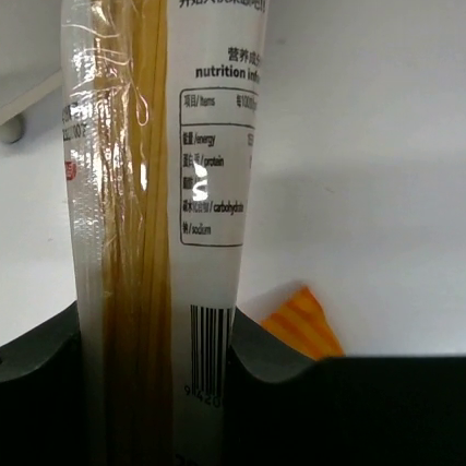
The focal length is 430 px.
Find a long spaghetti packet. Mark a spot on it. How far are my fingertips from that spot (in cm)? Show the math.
Where the fingertips would meet: at (158, 277), depth ~ 14.9 cm
Long spaghetti packet: at (162, 39), depth ~ 7.3 cm
Ahead = object depth - fingertip depth = 7.3 - 14.9 = -7.6 cm
Right of the fingertips ~ 0.4 cm
Down from the fingertips ~ -4.9 cm
Straight-line distance = sqrt(ahead**2 + right**2 + down**2) = sqrt((-7.6)**2 + 0.4**2 + (-4.9)**2) = 9.1 cm
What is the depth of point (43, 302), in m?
0.324
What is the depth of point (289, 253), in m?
0.286
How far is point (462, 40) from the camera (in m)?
0.258
